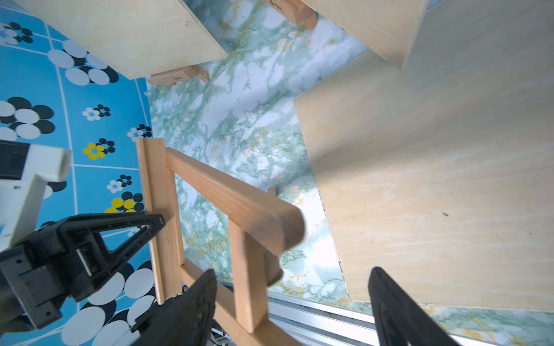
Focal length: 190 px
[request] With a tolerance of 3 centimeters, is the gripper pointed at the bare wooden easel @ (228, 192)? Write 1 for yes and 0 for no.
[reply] 0
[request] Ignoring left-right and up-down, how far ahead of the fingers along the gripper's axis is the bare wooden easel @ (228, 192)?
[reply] 0.035 meters
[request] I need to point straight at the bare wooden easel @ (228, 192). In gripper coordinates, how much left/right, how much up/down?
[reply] left by 0.037 meters, up by 0.024 meters
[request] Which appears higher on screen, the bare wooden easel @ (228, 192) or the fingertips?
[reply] the bare wooden easel @ (228, 192)
